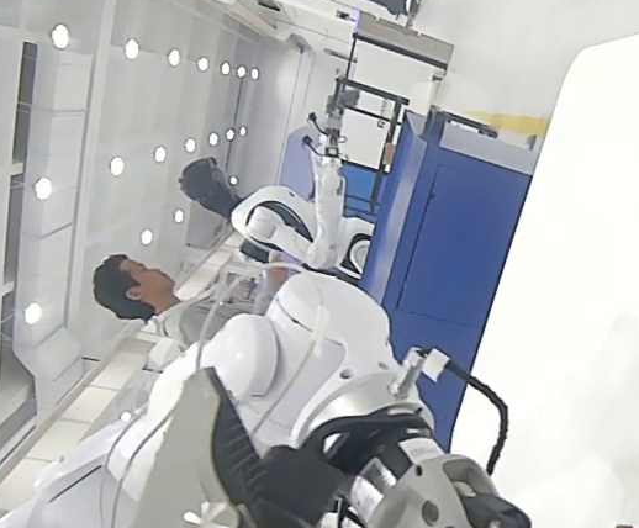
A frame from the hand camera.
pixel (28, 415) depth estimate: 6.338 metres
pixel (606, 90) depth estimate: 0.594 metres
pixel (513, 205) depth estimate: 1.068 metres
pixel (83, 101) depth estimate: 6.251 metres
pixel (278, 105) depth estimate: 6.826 metres
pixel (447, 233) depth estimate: 1.098 metres
